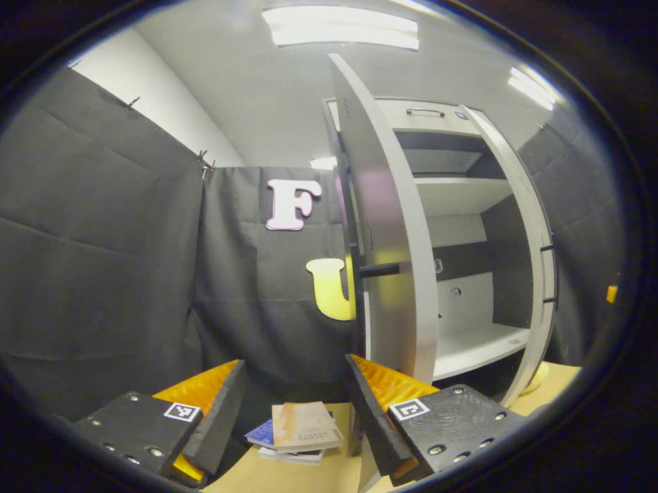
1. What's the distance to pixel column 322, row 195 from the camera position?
I'd estimate 1.20 m.
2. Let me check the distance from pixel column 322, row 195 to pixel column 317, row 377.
My estimate is 1.04 m.
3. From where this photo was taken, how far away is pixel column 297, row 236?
About 1.04 m from the camera.
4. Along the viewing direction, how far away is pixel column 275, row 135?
About 2.27 m from the camera.
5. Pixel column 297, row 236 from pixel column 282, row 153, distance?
It's about 2.14 m.
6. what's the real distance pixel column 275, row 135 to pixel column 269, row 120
Estimated: 0.30 m.
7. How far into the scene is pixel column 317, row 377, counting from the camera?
That's 0.75 m.
